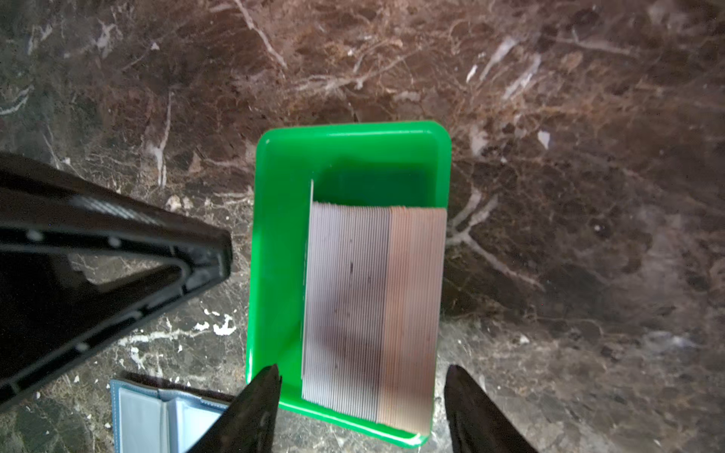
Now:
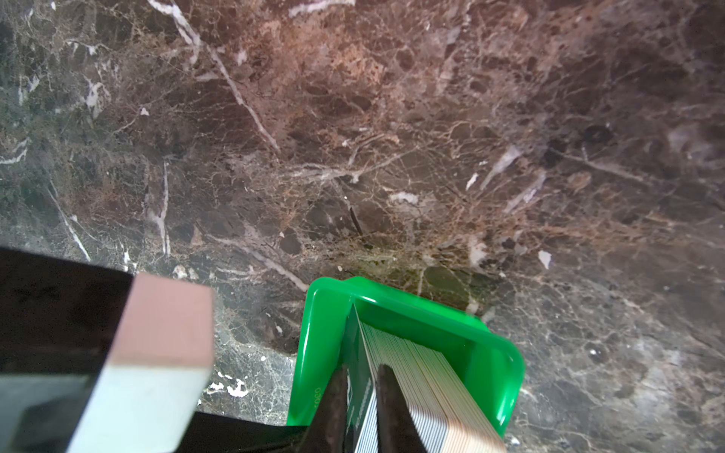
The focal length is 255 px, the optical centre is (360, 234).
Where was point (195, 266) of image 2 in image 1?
[190, 194]
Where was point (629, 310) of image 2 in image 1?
[628, 180]
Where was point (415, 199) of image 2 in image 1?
[417, 97]
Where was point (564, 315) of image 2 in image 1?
[566, 193]
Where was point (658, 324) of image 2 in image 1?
[657, 189]
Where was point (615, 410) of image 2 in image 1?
[624, 288]
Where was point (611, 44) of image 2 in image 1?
out of view
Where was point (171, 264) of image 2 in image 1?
[165, 195]
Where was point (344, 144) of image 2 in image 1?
[350, 53]
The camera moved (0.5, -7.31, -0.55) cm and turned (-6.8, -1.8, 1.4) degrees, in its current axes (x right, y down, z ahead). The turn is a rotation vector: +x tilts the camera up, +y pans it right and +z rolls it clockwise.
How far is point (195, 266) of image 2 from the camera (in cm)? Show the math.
In image 1: (190, 194)
Lens distortion: small
Corrected for the turn = (190, 194) rotated by (6.8, 1.8, -1.4) degrees = (196, 168)
Shift in y = 168 - 266 = -98 px
Pixels from centre = 168 - 234 = -66 px
Depth = (focal length * move down - pixels from centre * move ahead) / shift = (255 * (-7.31) - (-66) * (-0.55)) / (-98) = (-1864.05 - 36.3) / (-98) = -1900.35 / (-98) = 19.4 cm
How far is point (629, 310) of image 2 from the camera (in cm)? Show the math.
In image 1: (628, 180)
Lens distortion: small
Corrected for the turn = (628, 180) rotated by (6.8, 1.8, -1.4) degrees = (654, 138)
Shift in y = 138 - 310 = -172 px
Pixels from centre = 138 - 234 = -96 px
Depth = (focal length * move down - pixels from centre * move ahead) / shift = (255 * (-7.31) - (-96) * (-0.55)) / (-172) = (-1864.05 - 52.8) / (-172) = -1916.85 / (-172) = 11.1 cm
